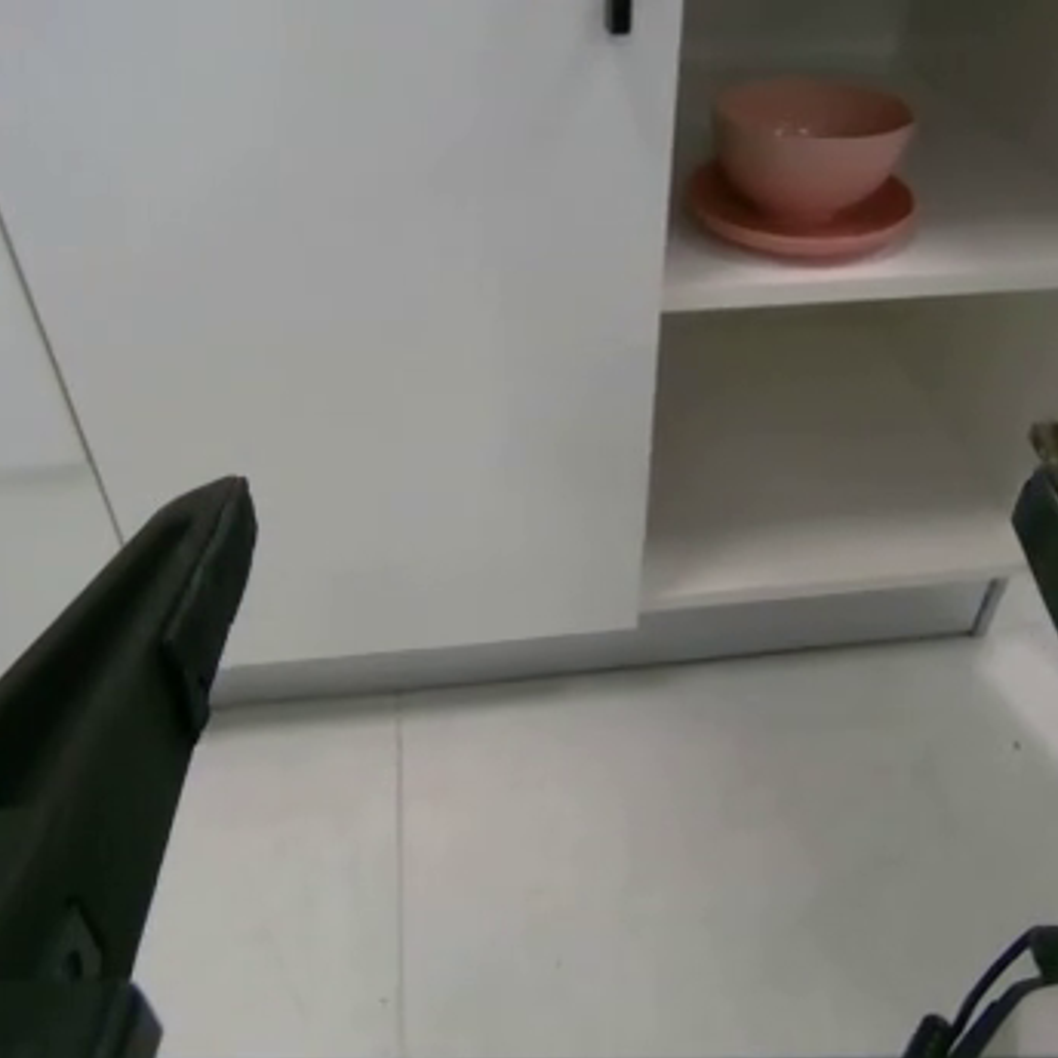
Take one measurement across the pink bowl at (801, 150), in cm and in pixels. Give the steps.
Real size ≈ 12.7 cm
Endpoints: (718, 150), (902, 150)
Size in the image = 902 − 718 = 184 px
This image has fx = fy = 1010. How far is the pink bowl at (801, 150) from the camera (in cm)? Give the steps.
Depth = focal length × real size ÷ size in the image = 1010 × 12.7 ÷ 184 = 69.7 cm
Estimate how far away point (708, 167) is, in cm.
76.4
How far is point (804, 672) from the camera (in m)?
0.935
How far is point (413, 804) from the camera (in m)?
0.830
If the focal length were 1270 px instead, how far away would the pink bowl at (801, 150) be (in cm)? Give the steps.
Depth = focal length × real size ÷ size in the image = 1270 × 12.7 ÷ 184 = 87.7 cm
